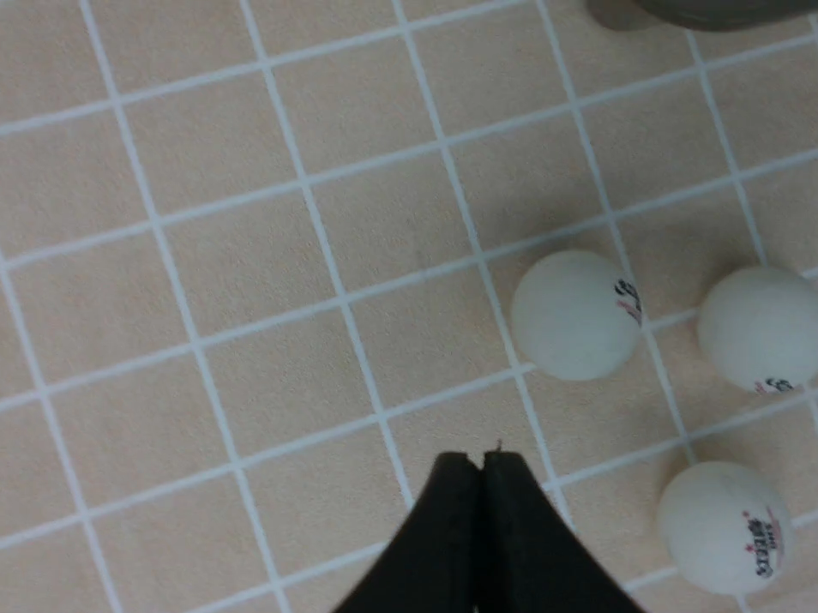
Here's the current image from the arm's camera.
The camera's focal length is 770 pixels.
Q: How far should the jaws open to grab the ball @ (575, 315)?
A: 4.0 centimeters
